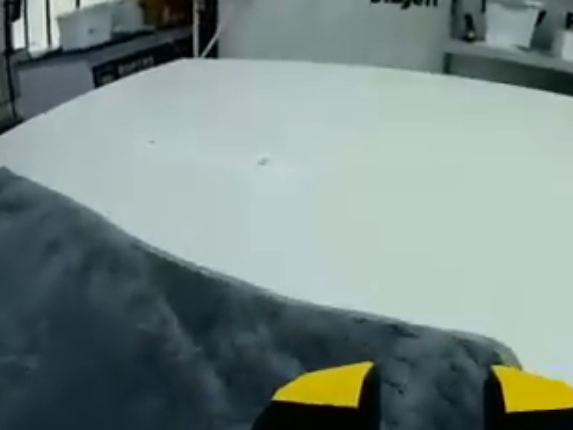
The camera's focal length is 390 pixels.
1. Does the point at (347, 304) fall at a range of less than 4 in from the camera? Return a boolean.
False
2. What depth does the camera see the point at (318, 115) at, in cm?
59.4 cm.
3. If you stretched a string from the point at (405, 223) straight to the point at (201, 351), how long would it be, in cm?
20.3 cm.
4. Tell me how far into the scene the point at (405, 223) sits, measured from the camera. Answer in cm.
32.8 cm.
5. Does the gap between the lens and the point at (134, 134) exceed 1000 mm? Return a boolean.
False
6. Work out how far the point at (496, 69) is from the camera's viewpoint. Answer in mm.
2084 mm.
